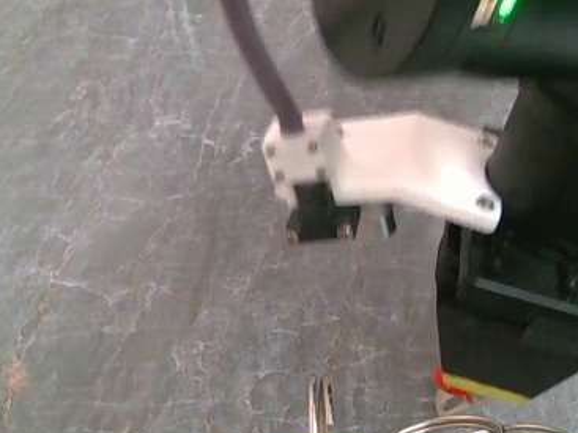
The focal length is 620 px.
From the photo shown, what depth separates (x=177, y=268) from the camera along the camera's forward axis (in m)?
0.361

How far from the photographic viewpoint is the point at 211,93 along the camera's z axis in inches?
18.65

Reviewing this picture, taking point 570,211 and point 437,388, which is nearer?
point 570,211

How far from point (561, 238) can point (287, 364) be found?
0.168 m

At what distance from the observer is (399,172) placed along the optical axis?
198mm

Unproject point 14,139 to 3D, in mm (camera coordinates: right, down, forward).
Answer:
(-199, -56, 458)

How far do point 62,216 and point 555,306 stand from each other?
0.316 meters

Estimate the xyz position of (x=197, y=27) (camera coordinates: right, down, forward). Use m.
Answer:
(-0.078, -0.161, 0.542)

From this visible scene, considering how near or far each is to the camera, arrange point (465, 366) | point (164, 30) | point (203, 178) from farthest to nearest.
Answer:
point (164, 30) → point (203, 178) → point (465, 366)

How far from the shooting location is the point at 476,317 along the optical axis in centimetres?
21.0

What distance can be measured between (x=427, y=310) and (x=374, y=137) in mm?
145

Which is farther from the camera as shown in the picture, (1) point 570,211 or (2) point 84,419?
(2) point 84,419

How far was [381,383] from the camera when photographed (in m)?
0.299

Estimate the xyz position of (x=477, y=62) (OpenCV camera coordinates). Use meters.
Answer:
(0.036, -0.030, 0.119)

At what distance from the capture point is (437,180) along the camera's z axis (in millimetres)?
194

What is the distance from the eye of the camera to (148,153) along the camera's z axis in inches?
17.08

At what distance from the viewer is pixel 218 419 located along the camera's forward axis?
11.58 inches

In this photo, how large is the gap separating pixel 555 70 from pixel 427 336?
0.679 ft

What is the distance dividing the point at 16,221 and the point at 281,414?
0.221 m

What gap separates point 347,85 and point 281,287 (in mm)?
189

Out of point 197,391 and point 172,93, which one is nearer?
point 197,391

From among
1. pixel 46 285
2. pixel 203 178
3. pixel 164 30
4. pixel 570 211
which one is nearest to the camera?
pixel 570 211

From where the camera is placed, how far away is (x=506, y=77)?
131 millimetres
